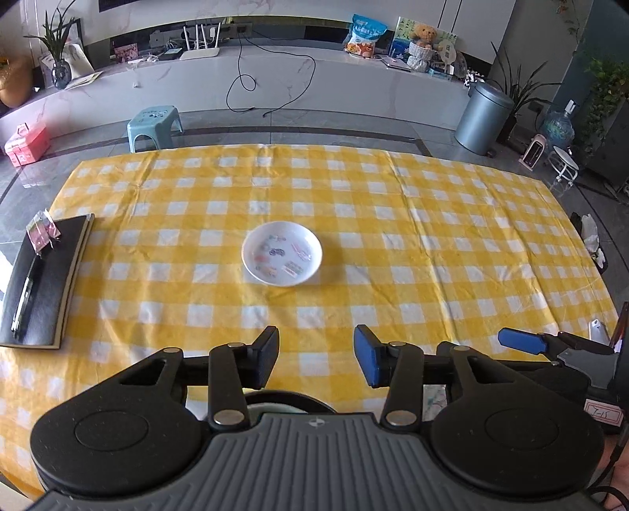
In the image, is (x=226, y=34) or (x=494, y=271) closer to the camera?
(x=494, y=271)

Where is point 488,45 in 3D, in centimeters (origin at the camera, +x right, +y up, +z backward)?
(109.9, 138.1, -122.8)

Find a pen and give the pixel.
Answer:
[23,299]

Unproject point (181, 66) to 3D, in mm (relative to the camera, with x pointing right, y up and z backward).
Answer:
(-646, 946, -1075)

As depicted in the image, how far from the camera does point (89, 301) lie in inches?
11.34

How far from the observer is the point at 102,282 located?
307 millimetres

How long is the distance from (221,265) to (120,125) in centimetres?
145.5

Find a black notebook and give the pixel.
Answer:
(43, 283)

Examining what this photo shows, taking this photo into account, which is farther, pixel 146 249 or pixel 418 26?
pixel 418 26

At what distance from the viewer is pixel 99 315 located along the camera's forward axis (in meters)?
0.282

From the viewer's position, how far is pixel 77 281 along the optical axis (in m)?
0.300

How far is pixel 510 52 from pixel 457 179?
1.728 metres

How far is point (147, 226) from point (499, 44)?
7.001ft

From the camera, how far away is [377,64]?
124.6 cm

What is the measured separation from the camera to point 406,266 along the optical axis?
0.384 metres

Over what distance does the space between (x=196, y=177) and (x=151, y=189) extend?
7.7 cm

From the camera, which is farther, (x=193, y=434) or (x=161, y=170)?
(x=161, y=170)

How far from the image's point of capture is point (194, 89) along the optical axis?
1.186m

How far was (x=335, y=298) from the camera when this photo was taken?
1.125 feet
